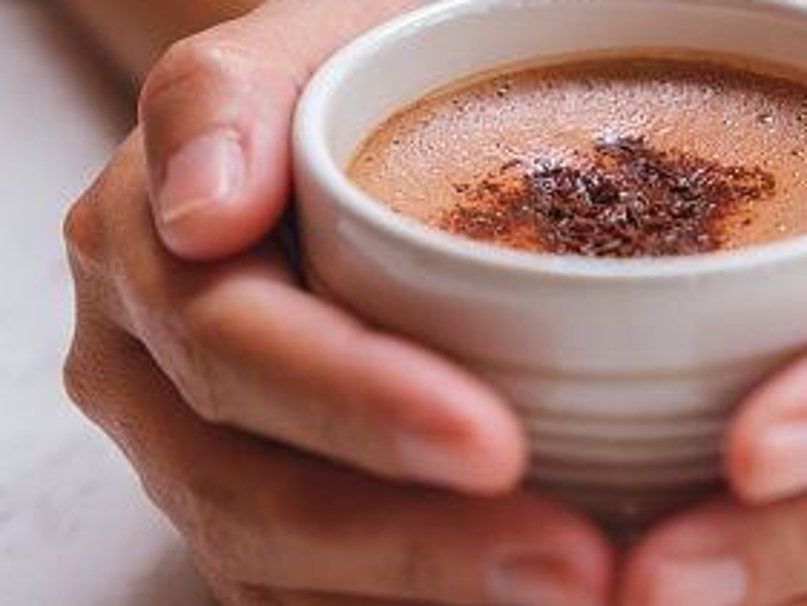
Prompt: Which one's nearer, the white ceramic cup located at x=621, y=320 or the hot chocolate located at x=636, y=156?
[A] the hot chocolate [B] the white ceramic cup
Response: B

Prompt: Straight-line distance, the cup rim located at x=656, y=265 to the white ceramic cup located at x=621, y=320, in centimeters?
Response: 0.8 cm

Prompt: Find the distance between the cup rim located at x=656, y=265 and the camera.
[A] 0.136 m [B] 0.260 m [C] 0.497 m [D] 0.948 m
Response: B

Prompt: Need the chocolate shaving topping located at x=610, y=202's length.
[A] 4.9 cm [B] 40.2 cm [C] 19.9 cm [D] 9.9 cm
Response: A

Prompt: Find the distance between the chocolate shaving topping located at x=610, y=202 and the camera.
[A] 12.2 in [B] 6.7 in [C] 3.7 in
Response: A

